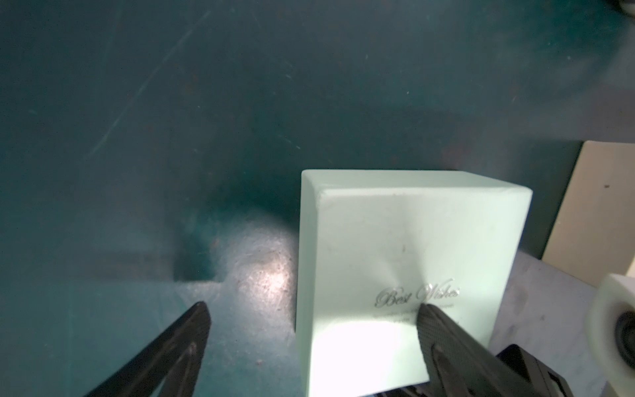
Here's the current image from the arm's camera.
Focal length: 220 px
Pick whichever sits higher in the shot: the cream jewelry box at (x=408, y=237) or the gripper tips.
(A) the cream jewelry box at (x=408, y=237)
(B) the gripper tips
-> A
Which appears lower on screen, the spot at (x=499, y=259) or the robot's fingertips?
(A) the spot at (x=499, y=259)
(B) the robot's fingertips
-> B
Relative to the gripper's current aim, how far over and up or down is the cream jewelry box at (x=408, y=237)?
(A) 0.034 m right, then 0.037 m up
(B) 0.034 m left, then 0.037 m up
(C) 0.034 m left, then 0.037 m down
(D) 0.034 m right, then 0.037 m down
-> A
